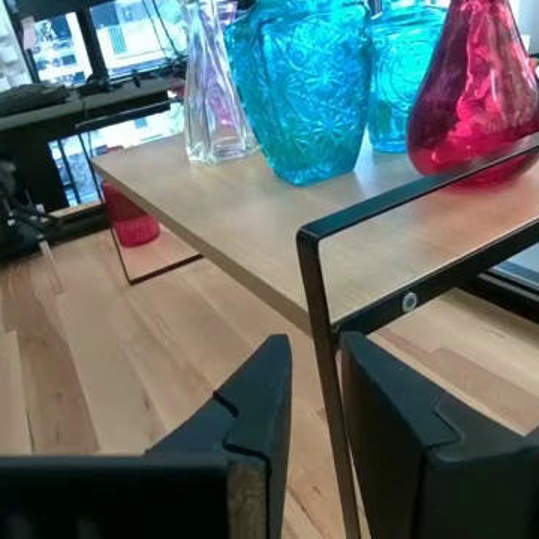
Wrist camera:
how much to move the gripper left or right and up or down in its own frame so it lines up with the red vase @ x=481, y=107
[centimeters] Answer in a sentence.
Move 8.8 centimetres right and 4.7 centimetres up.
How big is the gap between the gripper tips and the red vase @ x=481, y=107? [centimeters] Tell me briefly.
approx 17.5 centimetres
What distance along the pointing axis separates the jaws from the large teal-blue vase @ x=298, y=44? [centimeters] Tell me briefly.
18.5 centimetres or so.
